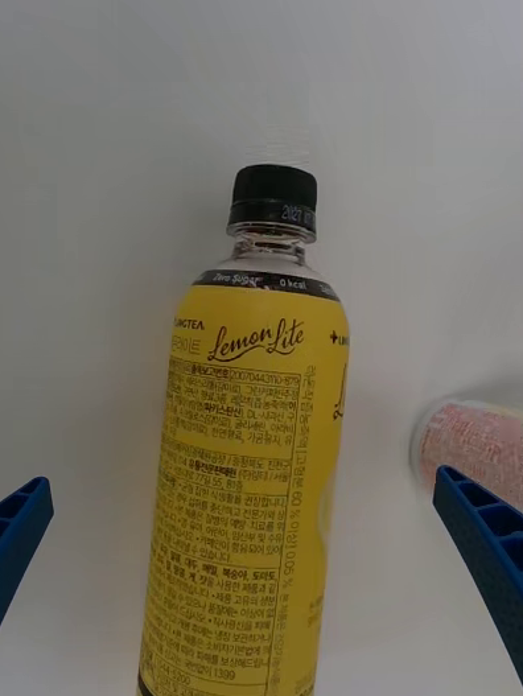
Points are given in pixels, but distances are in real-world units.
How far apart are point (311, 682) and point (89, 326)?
15.0 cm

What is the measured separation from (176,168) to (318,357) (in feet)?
0.335

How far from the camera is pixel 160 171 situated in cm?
20.5

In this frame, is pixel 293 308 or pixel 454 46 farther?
pixel 454 46

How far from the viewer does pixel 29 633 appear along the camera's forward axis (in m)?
0.196

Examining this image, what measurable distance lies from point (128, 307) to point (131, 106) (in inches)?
3.12

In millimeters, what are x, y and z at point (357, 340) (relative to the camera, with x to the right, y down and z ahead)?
(45, -4, 244)

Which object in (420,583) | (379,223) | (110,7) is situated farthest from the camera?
(420,583)

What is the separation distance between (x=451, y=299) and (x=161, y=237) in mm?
148

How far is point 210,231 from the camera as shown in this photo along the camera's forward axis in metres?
0.214

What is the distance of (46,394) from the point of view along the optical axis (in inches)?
7.62

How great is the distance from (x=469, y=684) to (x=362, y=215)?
25.4 cm

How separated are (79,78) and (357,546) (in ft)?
0.774

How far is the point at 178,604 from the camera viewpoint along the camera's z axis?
16.4 cm

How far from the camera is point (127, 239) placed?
0.202m

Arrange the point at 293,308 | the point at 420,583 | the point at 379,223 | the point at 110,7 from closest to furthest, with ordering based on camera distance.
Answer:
the point at 293,308 → the point at 110,7 → the point at 379,223 → the point at 420,583

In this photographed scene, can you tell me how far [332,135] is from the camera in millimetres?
233

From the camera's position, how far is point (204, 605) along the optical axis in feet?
0.528

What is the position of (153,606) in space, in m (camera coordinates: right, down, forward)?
(-0.036, 0.087, 0.174)

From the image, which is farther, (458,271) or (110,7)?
(458,271)

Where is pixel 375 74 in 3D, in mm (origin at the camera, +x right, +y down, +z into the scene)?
(53, -128, 240)

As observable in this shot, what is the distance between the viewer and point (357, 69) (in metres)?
0.236
